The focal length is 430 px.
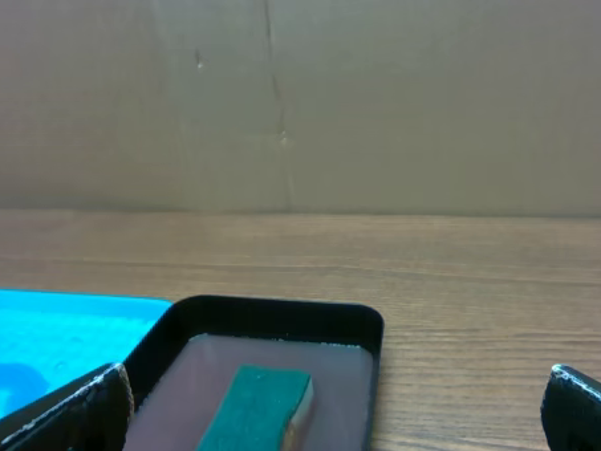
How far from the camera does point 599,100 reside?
495mm

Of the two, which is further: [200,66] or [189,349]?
[200,66]

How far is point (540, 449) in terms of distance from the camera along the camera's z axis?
0.265 metres

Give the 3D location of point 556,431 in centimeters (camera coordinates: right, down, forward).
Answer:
(5.4, 4.3, 8.5)

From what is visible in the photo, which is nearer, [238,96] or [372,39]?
[372,39]

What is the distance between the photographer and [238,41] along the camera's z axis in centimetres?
56.1

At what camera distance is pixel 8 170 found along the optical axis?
764 mm

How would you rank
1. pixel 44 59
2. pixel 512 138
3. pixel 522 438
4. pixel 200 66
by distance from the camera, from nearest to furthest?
pixel 522 438 < pixel 512 138 < pixel 200 66 < pixel 44 59

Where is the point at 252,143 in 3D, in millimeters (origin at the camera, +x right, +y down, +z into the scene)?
(-67, -117, 625)

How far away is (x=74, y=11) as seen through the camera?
1.953 feet

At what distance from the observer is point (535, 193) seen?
1.856ft

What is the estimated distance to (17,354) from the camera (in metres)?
0.406

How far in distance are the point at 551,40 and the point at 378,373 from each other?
433 millimetres

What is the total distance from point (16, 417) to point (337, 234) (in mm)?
517

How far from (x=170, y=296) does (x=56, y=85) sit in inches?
15.69

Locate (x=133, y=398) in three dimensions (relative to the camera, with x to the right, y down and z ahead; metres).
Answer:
(-0.123, 0.128, 0.327)

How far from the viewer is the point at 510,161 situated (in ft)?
1.815

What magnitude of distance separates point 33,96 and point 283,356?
58.2 cm

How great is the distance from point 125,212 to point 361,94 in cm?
42.0

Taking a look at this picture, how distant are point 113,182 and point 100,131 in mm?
83

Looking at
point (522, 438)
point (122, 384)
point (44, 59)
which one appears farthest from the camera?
point (44, 59)

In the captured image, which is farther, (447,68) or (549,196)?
(549,196)

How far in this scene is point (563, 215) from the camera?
1.868 ft
